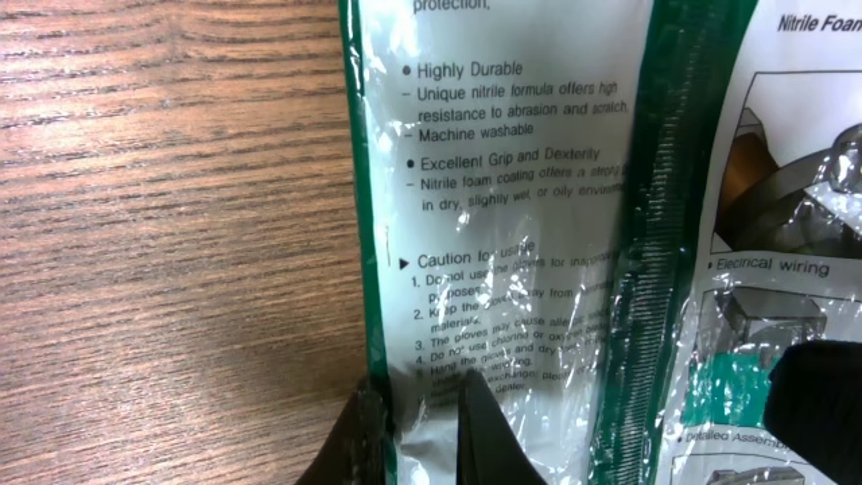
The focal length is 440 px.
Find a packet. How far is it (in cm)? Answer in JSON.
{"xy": [492, 81], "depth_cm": 7.6}
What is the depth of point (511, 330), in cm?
9.3
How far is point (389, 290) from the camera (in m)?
0.087
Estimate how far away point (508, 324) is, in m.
0.092
